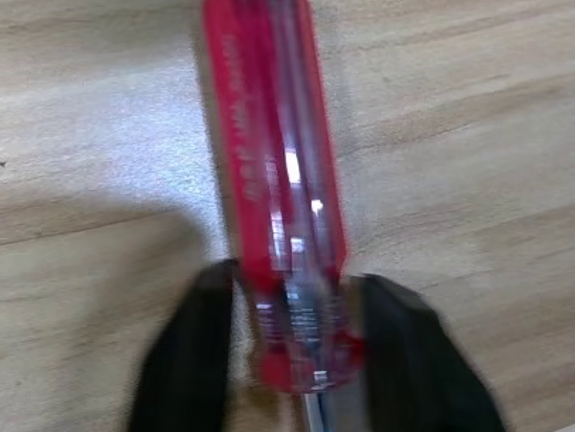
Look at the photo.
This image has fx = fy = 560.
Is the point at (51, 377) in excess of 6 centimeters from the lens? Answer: Yes.
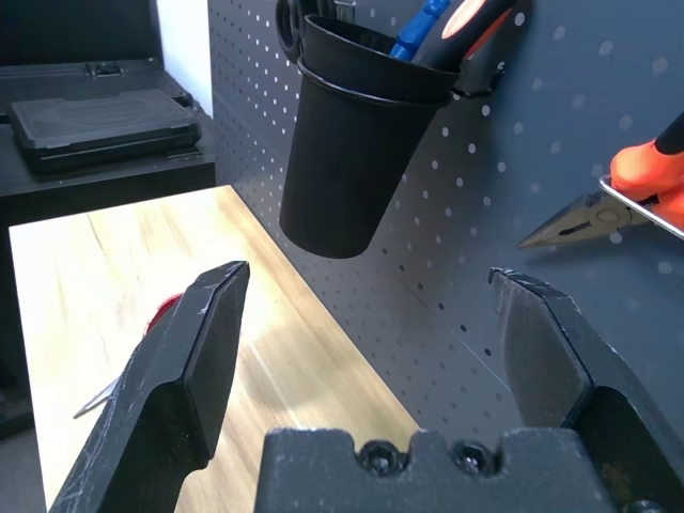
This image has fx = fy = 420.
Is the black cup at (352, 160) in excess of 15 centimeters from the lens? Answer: Yes.
